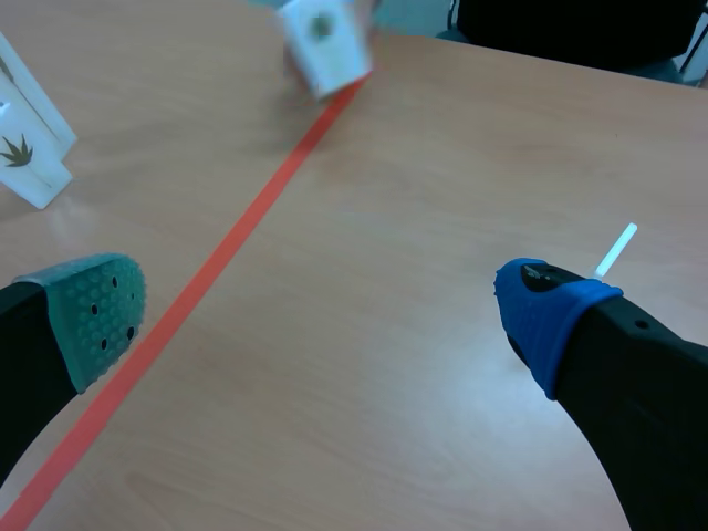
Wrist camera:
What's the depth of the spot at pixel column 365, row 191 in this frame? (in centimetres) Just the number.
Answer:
44.6
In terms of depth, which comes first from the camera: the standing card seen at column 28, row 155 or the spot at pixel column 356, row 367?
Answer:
spot at pixel column 356, row 367
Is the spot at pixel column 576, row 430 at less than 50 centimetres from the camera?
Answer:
yes
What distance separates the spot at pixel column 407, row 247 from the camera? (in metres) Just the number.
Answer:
0.405
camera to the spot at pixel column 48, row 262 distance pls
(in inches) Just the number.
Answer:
15.9
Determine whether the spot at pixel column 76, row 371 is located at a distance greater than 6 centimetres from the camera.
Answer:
yes
